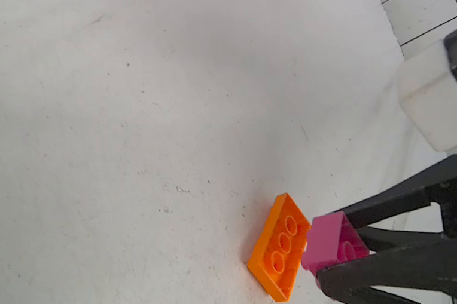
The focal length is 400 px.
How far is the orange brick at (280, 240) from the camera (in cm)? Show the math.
Real span ≈ 6.5 cm
Opposite edges: (265, 291), (293, 201)
Span in pixels = √((293 - 265)² + (291 - 201)²) = 94 px
Depth = focal length · real span / span in pixels = 400 · 6.5 / 94 = 27.7 cm
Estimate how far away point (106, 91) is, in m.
0.236
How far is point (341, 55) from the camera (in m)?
0.486
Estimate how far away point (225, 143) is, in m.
0.288
